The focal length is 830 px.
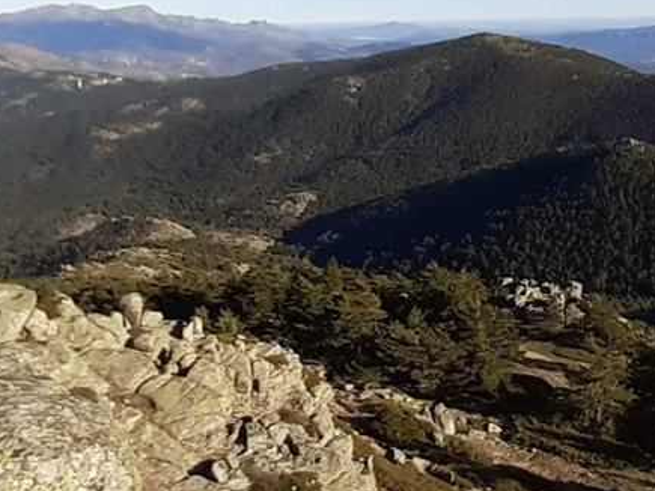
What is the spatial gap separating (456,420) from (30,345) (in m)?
25.4

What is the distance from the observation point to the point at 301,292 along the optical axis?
66630 mm

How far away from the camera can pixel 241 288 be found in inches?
2917

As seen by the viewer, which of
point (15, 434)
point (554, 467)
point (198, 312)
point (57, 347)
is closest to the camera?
point (15, 434)

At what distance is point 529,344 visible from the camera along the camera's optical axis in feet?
241

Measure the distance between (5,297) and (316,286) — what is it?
1260 inches

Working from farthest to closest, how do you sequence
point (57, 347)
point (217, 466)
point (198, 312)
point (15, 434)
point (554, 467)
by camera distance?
point (198, 312)
point (554, 467)
point (57, 347)
point (217, 466)
point (15, 434)

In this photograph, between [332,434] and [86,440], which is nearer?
[86,440]

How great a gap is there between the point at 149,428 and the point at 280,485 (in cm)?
507

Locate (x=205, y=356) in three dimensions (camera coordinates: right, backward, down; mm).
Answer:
(-5635, -39574, 5189)

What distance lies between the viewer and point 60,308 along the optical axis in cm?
4117

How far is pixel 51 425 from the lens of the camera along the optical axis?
23.1 meters

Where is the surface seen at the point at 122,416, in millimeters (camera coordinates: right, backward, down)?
(-6981, -29273, 5881)

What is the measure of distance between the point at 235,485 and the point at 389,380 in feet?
106

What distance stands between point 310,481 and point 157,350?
14.0 m

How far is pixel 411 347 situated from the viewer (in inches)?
2182

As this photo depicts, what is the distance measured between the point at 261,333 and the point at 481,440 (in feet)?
81.7

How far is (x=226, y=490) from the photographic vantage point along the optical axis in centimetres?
2618

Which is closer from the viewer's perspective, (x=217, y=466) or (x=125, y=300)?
(x=217, y=466)

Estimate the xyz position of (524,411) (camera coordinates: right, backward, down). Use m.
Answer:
(12.78, -53.29, 10.74)

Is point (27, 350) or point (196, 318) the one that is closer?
point (27, 350)

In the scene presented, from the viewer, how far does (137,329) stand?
44.2 metres

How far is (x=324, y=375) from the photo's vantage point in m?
55.8
